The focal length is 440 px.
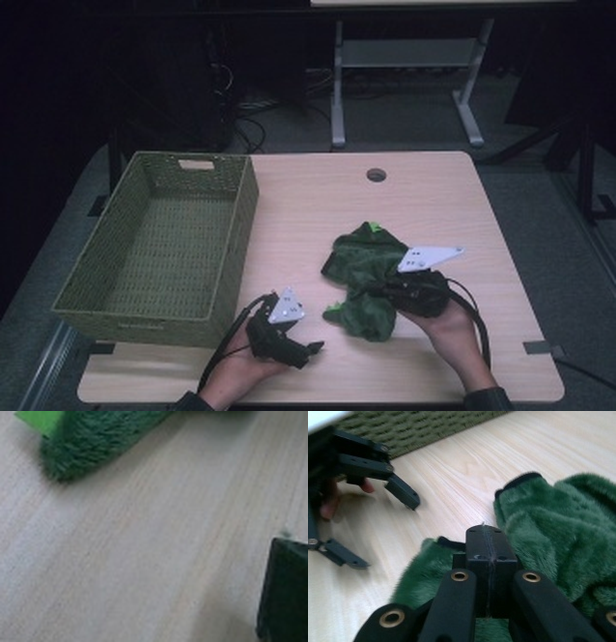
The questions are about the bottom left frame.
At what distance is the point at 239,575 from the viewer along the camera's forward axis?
117mm

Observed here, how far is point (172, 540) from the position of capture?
0.387ft

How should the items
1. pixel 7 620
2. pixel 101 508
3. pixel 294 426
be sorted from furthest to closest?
pixel 294 426 > pixel 101 508 > pixel 7 620

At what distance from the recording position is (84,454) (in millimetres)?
114

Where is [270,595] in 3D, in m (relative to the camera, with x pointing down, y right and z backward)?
(0.014, 0.022, -0.094)

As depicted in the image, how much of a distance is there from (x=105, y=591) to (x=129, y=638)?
13mm

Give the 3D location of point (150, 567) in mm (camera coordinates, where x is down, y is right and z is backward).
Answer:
(10, -1, -113)

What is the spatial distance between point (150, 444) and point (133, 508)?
0.023m

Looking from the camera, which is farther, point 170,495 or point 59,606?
point 170,495

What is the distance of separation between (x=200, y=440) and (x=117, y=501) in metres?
0.034

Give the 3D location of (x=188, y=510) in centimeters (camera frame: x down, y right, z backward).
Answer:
(-0.4, 0.8, -12.4)

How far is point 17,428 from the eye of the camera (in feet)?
0.414

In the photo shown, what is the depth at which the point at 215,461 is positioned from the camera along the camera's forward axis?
0.439 feet

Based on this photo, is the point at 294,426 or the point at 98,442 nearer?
the point at 98,442

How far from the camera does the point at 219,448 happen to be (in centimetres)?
13.6

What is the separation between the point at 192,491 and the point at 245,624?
0.038 m

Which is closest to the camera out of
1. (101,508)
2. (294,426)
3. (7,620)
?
(7,620)

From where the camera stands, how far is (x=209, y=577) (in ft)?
0.377

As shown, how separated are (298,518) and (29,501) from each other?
0.235 ft

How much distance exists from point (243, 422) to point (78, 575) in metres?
0.072

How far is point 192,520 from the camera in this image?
0.402 feet

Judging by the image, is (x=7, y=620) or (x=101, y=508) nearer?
(x=7, y=620)

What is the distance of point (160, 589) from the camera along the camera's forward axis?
0.110m
